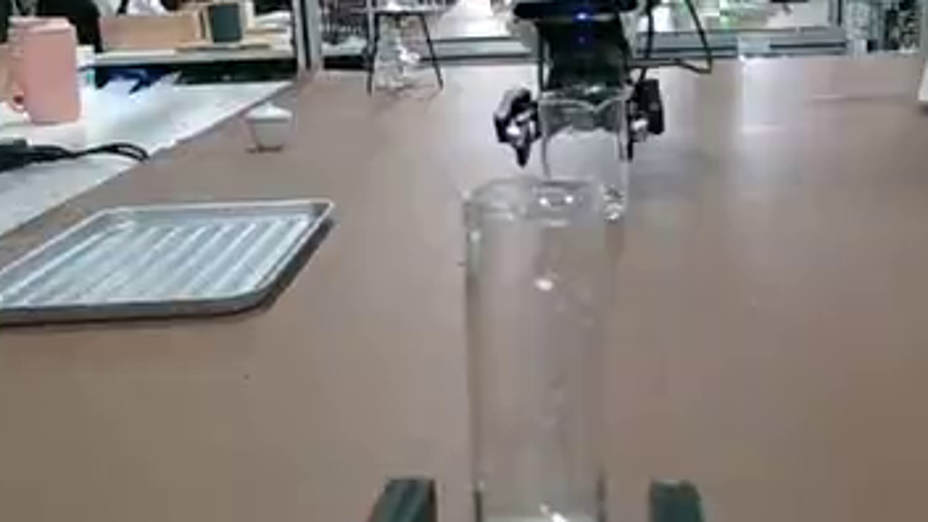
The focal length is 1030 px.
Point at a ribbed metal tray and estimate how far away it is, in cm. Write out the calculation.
Position in the image: (199, 257)
Edges: (2, 270), (307, 254)
Span in the image = √((307 - 2)² + (270 - 254)²) = 305 px
Actual span ≈ 20.7 cm
Depth = focal length × actual span / span in the image = 1030 × 20.7 / 305 = 69.9 cm
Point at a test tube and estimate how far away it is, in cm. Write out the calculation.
Position in the image: (536, 251)
Edges: (474, 457), (603, 454)
Span in the image = √((603 - 474)² + (457 - 454)²) = 129 px
Actual span ≈ 1.8 cm
Depth = focal length × actual span / span in the image = 1030 × 1.8 / 129 = 14.4 cm
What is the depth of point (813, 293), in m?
0.623
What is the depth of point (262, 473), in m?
0.429
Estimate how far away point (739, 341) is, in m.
0.555
